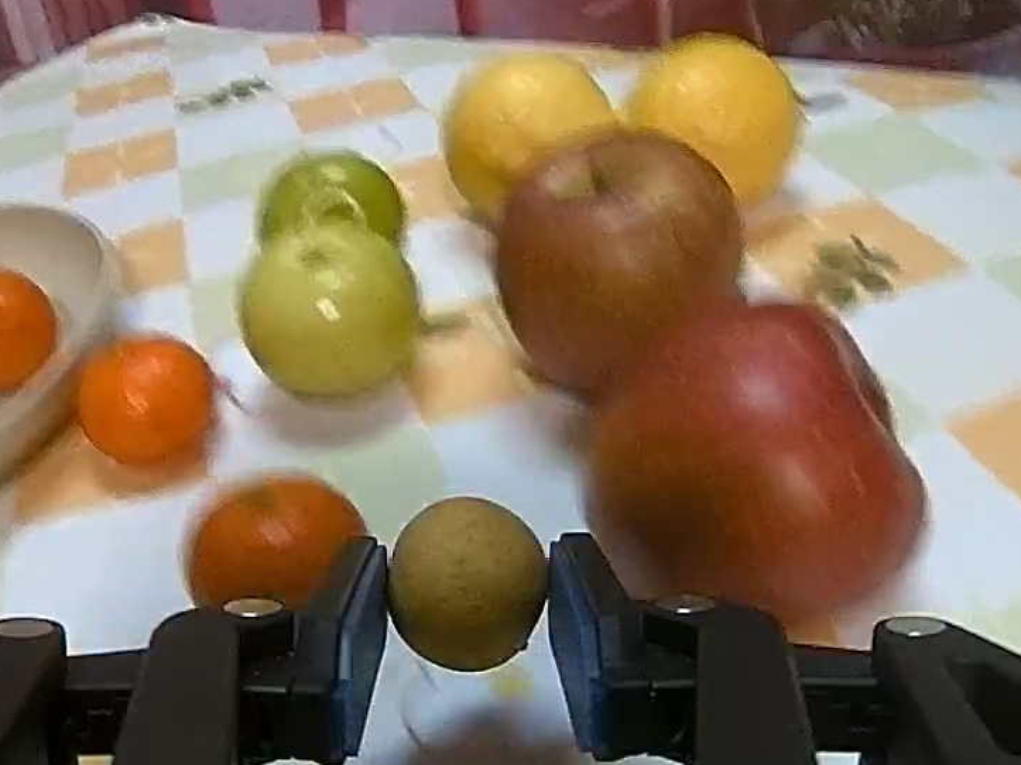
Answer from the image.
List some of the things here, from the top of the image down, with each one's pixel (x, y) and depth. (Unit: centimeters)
1. yellow lemon: [720, 96]; 30.9 cm
2. yellow lemon: [509, 112]; 32.0 cm
3. green fruit: [331, 185]; 30.6 cm
4. red apple: [612, 242]; 23.4 cm
5. green fruit: [328, 309]; 26.0 cm
6. red apple: [753, 456]; 16.1 cm
7. green fruit: [466, 585]; 13.7 cm

